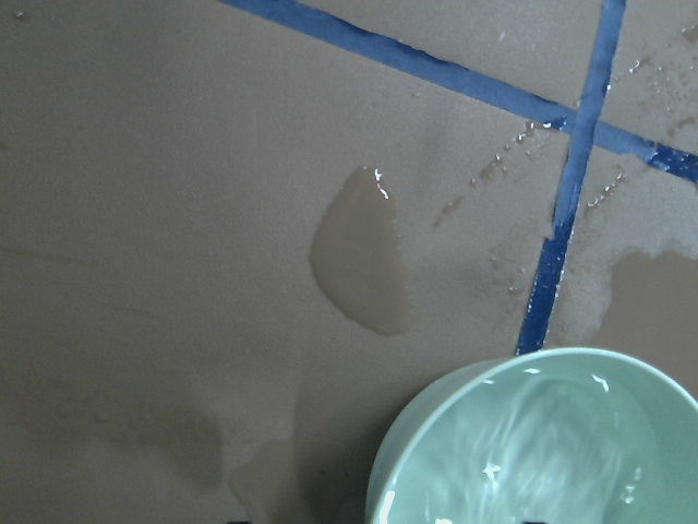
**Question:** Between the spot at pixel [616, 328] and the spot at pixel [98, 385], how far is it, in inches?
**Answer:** They're about 7.4 in apart.

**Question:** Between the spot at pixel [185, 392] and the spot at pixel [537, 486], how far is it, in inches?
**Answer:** They're about 5.0 in apart.

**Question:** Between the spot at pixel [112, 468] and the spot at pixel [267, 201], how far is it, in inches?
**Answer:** They're about 3.9 in apart.

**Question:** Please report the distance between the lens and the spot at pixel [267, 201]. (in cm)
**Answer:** The depth is 17.3 cm.

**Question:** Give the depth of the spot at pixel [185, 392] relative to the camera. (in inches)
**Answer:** About 6.6 in from the camera.

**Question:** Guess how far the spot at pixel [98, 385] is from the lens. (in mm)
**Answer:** The camera is 161 mm from the spot at pixel [98, 385].

